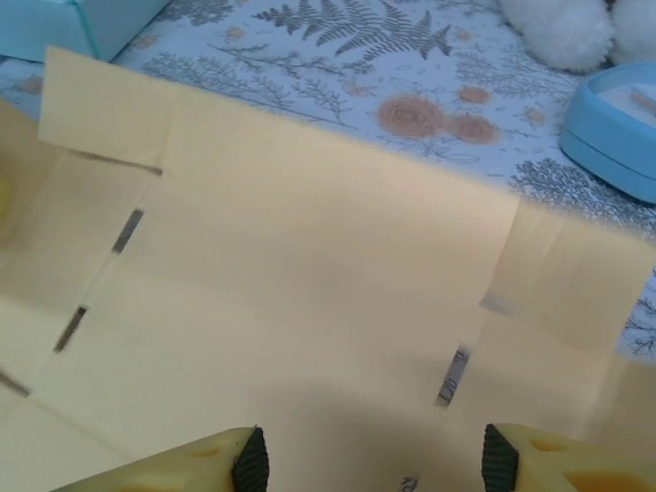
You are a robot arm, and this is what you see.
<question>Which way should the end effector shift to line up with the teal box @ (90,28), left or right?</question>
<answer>left</answer>
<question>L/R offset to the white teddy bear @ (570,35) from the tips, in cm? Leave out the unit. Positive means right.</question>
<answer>14.3</answer>
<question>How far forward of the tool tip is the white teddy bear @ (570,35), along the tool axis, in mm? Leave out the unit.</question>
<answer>288</answer>
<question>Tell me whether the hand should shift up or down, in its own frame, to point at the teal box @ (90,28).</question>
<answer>up</answer>
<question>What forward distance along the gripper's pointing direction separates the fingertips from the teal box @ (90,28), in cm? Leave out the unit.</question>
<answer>24.3</answer>
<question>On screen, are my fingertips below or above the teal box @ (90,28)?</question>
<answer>below</answer>
